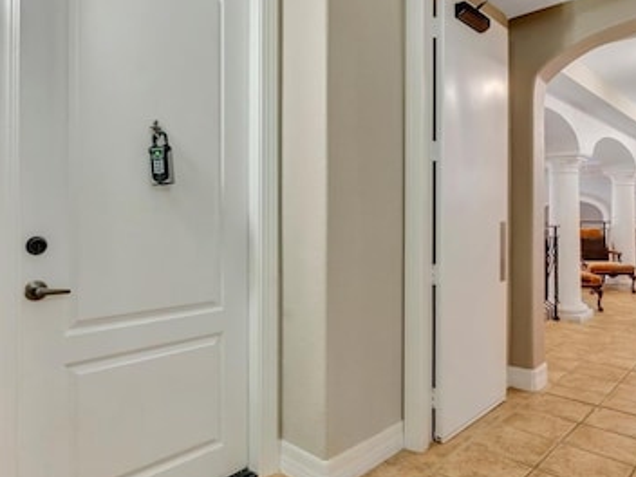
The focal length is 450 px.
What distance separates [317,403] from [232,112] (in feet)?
4.38

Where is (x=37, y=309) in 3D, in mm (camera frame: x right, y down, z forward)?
(-927, 234, 1575)

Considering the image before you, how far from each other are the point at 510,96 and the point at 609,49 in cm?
170

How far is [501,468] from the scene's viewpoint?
212 centimetres

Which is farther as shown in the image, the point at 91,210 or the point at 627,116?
the point at 627,116

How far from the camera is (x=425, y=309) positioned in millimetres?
2305

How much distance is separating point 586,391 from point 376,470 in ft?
5.85

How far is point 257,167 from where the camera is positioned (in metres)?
2.08

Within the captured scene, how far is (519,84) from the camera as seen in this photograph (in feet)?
10.3

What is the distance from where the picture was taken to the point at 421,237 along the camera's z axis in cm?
228

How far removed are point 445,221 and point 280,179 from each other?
88 centimetres

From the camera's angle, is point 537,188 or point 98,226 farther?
point 537,188

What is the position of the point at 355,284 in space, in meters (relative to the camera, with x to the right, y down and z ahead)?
(0.18, 0.21, 2.09)

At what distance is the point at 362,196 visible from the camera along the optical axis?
2109 millimetres

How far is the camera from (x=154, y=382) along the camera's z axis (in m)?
1.85

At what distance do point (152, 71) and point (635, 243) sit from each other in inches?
349

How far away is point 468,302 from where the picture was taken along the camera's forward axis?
8.30 ft

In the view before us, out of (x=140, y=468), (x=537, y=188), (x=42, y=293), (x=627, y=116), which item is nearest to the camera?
(x=42, y=293)

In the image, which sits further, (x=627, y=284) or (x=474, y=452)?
(x=627, y=284)

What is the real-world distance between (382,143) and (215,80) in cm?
82

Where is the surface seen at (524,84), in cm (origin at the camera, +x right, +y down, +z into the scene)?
(148, -110, 312)

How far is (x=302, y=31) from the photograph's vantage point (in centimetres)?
202

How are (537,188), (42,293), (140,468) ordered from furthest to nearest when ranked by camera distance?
(537,188)
(140,468)
(42,293)
